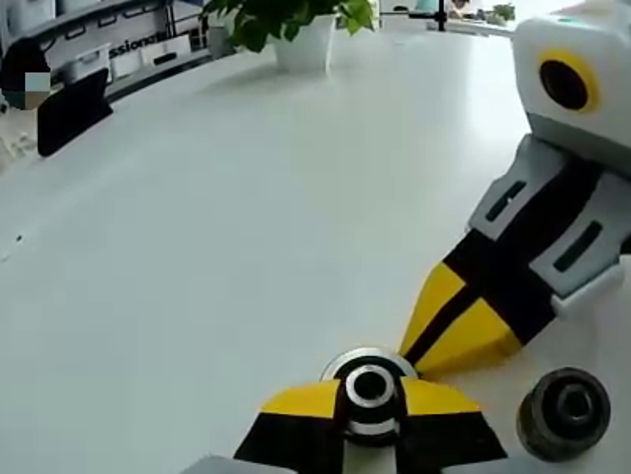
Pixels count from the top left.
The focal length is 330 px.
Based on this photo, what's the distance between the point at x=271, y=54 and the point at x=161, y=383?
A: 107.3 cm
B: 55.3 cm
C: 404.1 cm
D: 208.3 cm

A

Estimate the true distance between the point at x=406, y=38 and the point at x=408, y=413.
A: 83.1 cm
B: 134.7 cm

B

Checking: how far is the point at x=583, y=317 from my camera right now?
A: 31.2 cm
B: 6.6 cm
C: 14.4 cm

C

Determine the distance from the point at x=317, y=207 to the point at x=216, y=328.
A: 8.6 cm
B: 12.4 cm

B

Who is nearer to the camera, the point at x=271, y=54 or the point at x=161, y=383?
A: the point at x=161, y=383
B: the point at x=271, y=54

A

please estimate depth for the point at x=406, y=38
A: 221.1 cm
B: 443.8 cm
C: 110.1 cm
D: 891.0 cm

C

